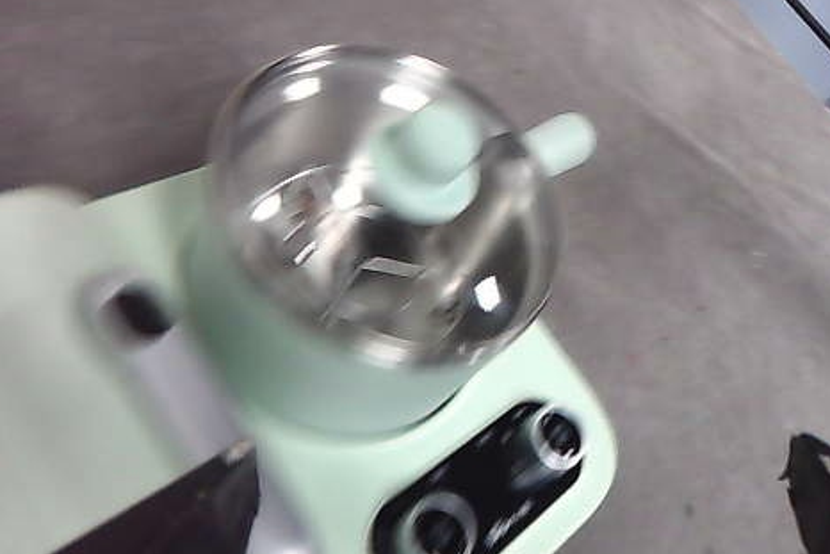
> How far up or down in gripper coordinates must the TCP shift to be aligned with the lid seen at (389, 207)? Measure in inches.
down by 0.8 inches
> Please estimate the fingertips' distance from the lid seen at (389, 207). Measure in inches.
8.8 inches
